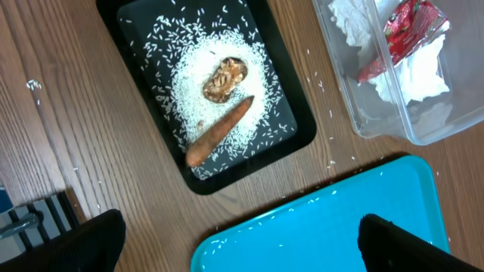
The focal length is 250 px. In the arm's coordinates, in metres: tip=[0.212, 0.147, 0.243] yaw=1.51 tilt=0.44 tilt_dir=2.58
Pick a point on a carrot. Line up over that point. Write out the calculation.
Carrot: pixel (204, 146)
Where the gripper would land: (203, 150)
Error right in the picture ≈ 0.002 m
Error up in the picture ≈ 0.005 m
Picture right, in the arm's axes = (cos(yaw), sin(yaw)) = (cos(1.51), sin(1.51)) = (0.061, 0.998)
Picture up, in the arm's axes = (-sin(yaw), cos(yaw)) = (-0.998, 0.061)
Move = error right × picture right + error up × picture up = 0.002 × (0.061, 0.998) + 0.005 × (-0.998, 0.061) = (-0.005, 0.002) m
New position = tip + move = (0.212, 0.147) + (-0.005, 0.002) = (0.207, 0.149) m
Distance to move = √((-0.005)² + 0.002²) = 0.005 m
Already lined up (within 0.02 m)? 0.005 < 0.02, so yes
